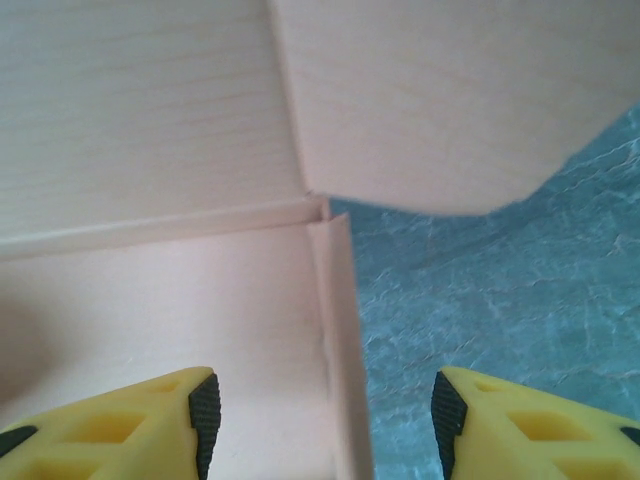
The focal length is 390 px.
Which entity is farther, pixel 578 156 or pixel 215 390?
pixel 578 156

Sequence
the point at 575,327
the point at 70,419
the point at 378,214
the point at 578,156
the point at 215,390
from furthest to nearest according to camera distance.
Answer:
1. the point at 378,214
2. the point at 578,156
3. the point at 575,327
4. the point at 215,390
5. the point at 70,419

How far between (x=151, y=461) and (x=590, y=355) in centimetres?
23.1

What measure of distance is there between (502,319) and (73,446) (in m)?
0.233

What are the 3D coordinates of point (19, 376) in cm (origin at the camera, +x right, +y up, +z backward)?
(-10.5, -4.8, -13.4)

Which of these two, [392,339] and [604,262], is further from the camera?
[392,339]

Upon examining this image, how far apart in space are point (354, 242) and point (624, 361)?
0.179 metres

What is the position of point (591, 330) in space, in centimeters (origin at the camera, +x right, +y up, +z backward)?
(14.8, -5.2, -21.4)

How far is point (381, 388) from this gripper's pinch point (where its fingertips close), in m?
0.189

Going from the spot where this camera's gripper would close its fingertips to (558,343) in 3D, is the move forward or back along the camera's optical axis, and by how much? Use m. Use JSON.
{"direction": "forward", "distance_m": 0.127}

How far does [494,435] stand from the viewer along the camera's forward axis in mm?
62

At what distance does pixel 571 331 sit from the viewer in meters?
0.219

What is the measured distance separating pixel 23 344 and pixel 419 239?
0.744 ft

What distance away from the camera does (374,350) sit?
274 millimetres

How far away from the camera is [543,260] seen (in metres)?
0.234

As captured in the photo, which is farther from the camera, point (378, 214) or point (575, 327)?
point (378, 214)

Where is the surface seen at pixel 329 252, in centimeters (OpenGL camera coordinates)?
(0.1, -0.4, -9.6)

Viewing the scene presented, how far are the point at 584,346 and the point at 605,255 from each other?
0.173 ft

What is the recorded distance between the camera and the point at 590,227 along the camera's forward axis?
8.90 inches

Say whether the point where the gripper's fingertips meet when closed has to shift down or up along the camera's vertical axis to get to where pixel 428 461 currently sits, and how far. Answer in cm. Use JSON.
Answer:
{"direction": "down", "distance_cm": 10.3}

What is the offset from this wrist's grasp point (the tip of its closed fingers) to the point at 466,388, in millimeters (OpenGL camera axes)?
(28, 5, 17)

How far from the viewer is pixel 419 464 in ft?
0.791

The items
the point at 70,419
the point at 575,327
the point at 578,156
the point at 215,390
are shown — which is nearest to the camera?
the point at 70,419

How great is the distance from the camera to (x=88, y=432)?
6.8cm

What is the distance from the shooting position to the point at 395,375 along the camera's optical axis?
0.262 metres

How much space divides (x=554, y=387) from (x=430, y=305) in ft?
0.271

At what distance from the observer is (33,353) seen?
135mm
